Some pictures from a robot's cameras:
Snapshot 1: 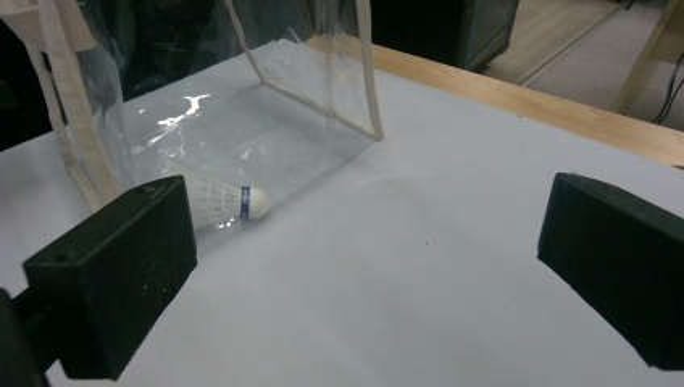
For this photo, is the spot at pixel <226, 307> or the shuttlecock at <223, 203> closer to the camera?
The spot at pixel <226, 307>.
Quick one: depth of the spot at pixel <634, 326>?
2.7 inches.
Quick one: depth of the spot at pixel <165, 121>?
16.2 inches.
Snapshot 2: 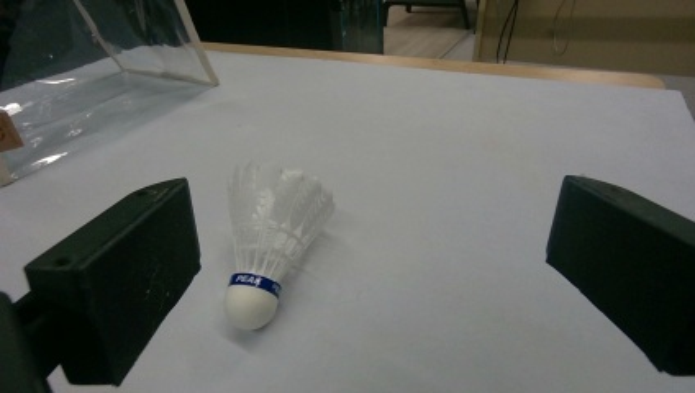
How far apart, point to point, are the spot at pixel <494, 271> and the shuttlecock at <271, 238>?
4.8 inches.
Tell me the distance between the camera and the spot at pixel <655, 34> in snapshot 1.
45.4 inches.
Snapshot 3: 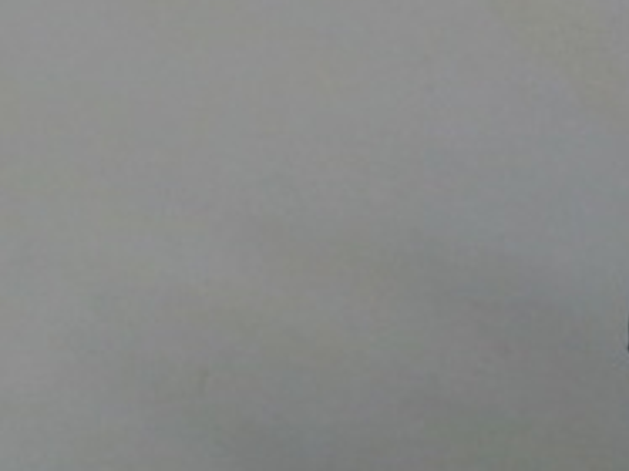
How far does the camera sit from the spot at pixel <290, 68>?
9.8 inches.
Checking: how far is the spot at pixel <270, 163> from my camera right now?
8.7 inches.
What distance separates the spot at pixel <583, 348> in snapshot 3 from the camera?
6.9 inches.
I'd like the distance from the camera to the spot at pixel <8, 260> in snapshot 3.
7.8 inches.
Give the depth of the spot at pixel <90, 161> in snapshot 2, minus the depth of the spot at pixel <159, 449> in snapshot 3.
6.7 inches.
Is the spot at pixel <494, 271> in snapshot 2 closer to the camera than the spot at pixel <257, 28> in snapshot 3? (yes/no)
Yes.
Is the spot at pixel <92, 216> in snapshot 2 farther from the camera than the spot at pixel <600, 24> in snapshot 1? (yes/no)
No.
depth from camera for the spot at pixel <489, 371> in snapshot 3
6.8 inches.
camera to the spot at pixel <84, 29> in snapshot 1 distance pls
7.0 inches.
